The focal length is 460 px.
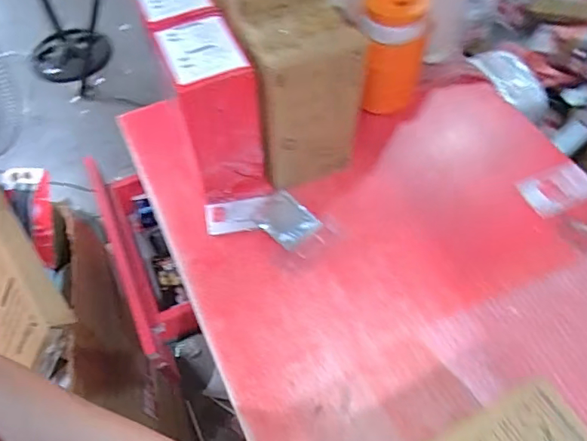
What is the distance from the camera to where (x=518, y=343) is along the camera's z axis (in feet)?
2.168

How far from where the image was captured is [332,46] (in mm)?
623

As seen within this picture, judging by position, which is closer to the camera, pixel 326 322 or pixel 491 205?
pixel 326 322

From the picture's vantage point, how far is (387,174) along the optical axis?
0.828 meters

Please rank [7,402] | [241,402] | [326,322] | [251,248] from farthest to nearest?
[251,248]
[326,322]
[241,402]
[7,402]

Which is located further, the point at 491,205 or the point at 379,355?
the point at 491,205

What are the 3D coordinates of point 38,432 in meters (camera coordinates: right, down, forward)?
(-0.214, 0.178, 0.367)

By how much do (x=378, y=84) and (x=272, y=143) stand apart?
0.224 meters

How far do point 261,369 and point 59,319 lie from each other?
306 mm

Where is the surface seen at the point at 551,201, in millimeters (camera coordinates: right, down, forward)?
(432, -28, 803)

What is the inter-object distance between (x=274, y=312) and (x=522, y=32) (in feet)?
7.702

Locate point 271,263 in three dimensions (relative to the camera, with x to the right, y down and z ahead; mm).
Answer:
(-35, 70, 738)

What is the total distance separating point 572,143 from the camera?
61.01 inches

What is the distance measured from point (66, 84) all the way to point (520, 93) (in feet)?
6.981

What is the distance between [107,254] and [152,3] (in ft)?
1.511

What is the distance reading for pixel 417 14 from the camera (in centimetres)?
76.4

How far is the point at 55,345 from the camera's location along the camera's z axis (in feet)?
2.186

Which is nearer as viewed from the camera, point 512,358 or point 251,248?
point 512,358

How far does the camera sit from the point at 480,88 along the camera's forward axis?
935mm

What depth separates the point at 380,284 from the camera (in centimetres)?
70.9

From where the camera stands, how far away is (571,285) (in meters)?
0.712

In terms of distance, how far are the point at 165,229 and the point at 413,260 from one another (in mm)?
425

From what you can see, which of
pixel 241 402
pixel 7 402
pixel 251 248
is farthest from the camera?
pixel 251 248
